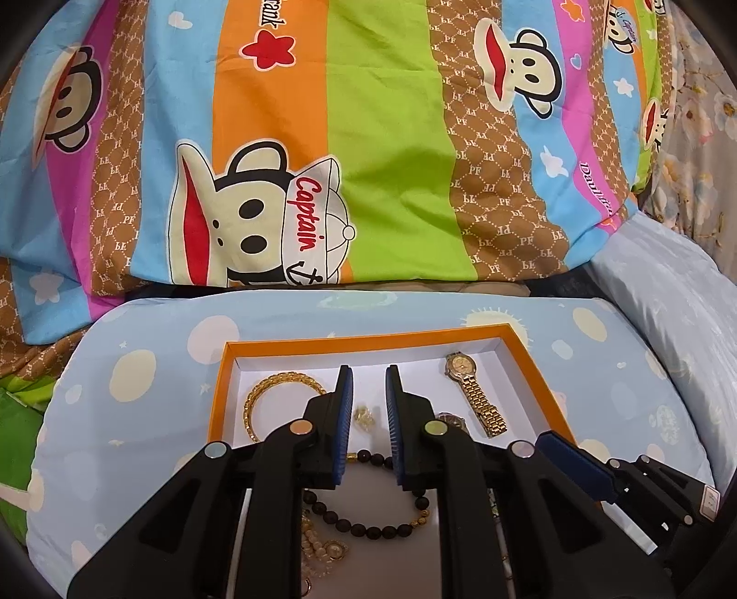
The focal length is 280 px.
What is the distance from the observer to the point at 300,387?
179 mm

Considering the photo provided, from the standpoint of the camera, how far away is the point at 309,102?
0.259m

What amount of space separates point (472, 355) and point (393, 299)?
91mm

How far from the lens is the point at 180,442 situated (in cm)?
13.8

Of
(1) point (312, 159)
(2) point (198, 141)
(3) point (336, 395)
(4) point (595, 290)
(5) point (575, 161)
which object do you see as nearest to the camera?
(3) point (336, 395)

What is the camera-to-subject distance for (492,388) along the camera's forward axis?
0.626 feet

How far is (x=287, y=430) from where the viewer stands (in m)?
0.077

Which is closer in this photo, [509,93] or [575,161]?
[509,93]

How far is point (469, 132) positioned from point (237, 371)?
0.370 metres

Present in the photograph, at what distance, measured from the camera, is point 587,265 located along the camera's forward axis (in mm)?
318

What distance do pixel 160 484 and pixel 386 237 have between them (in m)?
0.321

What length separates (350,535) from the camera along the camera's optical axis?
11.2cm

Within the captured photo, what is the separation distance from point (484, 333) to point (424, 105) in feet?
0.912

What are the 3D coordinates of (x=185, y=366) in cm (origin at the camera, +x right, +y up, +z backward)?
(-14.1, -5.2, -18.2)

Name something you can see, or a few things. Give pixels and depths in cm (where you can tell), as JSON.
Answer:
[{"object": "striped cartoon blanket", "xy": [383, 161], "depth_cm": 29.1}, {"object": "light blue pillow", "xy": [613, 369]}, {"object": "gold chain bracelet", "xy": [277, 392]}]

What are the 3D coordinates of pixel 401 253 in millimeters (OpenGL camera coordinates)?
(39, 53, -321)

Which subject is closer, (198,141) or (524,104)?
(198,141)

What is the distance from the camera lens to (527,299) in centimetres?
27.5
